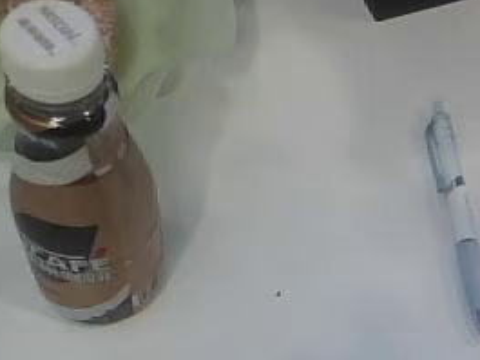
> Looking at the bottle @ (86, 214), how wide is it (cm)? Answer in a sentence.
The bottle @ (86, 214) is roughly 4.8cm across.
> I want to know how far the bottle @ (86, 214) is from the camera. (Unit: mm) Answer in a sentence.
The depth of the bottle @ (86, 214) is 338mm.
